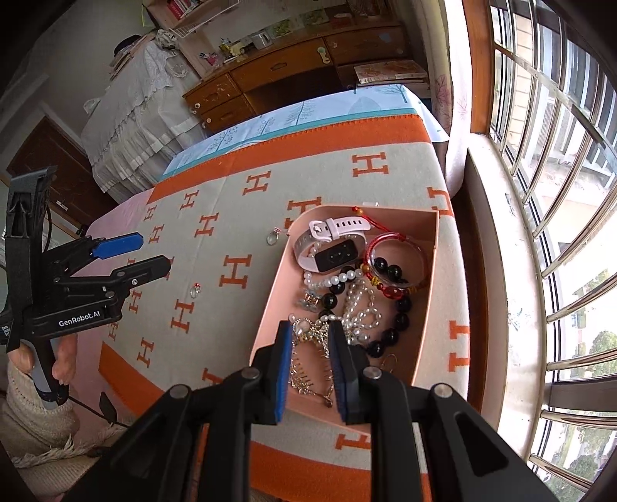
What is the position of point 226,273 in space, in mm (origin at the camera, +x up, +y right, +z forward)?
(-9, -108, 294)

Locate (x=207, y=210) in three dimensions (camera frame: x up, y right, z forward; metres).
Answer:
(0.095, -0.176, 0.373)

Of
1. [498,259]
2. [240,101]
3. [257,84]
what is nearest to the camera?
[498,259]

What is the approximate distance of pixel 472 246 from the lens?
2.453ft

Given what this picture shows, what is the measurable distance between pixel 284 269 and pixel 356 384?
0.484 ft

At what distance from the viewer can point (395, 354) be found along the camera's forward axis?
0.177 m

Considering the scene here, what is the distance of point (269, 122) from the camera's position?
439mm

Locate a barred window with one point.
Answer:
(548, 155)

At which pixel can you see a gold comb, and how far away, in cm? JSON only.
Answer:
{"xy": [312, 359], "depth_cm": 19.7}

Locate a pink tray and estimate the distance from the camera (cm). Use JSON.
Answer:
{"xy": [270, 305], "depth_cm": 19.8}

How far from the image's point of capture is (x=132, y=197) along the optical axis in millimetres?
972

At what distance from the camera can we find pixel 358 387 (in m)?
0.074

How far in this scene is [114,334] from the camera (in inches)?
14.27

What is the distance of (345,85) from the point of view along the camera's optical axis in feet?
2.783

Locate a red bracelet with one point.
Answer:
[397,255]

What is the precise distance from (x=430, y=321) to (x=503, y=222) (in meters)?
0.575

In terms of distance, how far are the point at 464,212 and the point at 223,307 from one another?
0.965 meters

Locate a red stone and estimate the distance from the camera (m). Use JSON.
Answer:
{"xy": [195, 290], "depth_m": 0.303}

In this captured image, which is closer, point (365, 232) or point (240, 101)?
point (365, 232)

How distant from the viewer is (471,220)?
29.72 inches

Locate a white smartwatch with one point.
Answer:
(332, 247)

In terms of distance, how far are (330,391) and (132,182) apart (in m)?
2.135

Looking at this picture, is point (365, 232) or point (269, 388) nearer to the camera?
point (269, 388)
